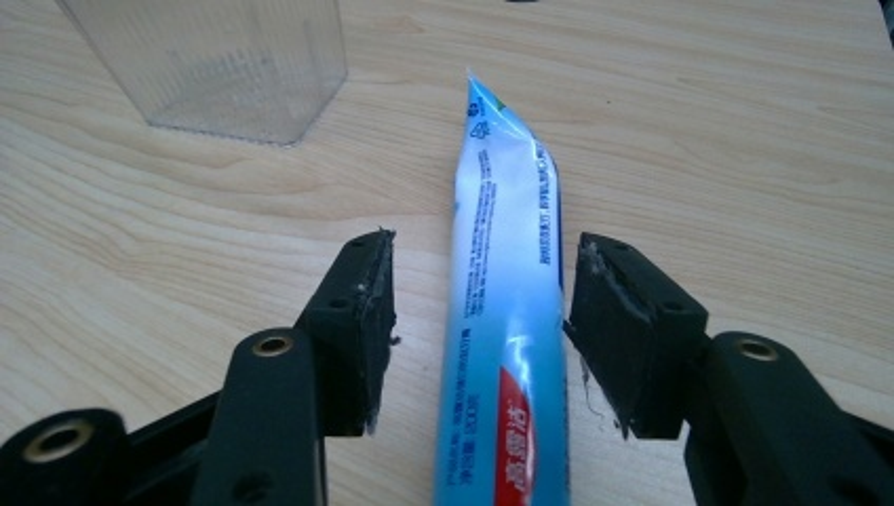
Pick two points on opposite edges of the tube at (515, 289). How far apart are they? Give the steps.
Real size ≈ 3.7 cm
Endpoints: (452, 289), (561, 289)
Size in the image = 561 - 452 = 109 px
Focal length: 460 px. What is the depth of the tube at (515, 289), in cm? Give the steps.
Distance = focal length · real size / size in the image = 460 · 3.7 / 109 = 15.6 cm
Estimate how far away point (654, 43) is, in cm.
30.6
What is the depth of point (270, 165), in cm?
24.1
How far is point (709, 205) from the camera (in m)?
0.215
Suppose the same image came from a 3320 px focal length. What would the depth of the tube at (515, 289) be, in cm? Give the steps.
Distance = focal length · real size / size in the image = 3320 · 3.7 / 109 = 112.7 cm
